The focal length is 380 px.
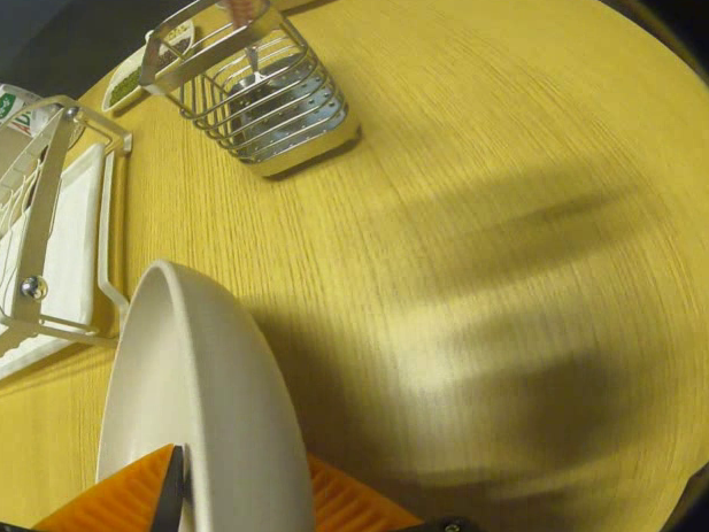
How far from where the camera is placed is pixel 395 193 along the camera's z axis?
18.5cm

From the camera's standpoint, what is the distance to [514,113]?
6.99 inches

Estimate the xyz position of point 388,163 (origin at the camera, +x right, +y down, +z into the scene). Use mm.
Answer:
(21, -61, 193)

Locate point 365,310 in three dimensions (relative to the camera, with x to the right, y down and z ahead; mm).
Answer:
(6, 23, 169)

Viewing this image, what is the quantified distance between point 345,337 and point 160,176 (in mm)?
215

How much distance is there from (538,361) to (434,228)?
3.16 inches

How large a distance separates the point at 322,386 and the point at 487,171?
0.140m

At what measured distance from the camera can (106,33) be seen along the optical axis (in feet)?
1.435

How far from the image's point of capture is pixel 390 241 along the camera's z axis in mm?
177

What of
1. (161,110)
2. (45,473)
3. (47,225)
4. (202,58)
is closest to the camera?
(202,58)

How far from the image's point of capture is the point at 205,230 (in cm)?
22.3

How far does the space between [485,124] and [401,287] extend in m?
0.111

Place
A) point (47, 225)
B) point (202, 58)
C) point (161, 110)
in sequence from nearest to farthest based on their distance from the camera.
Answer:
point (202, 58) < point (47, 225) < point (161, 110)

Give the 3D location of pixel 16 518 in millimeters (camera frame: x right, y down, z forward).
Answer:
(-331, 319, 185)

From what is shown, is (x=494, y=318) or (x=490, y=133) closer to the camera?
(x=494, y=318)

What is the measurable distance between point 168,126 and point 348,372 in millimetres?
289

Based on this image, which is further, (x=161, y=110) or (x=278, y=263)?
(x=161, y=110)

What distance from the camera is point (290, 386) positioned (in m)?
0.167

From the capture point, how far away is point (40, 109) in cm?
32.4

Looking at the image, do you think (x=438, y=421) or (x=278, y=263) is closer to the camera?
(x=438, y=421)

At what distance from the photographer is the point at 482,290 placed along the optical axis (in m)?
0.155

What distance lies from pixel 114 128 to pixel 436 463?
39.6cm

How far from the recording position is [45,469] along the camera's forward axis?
19.6 centimetres
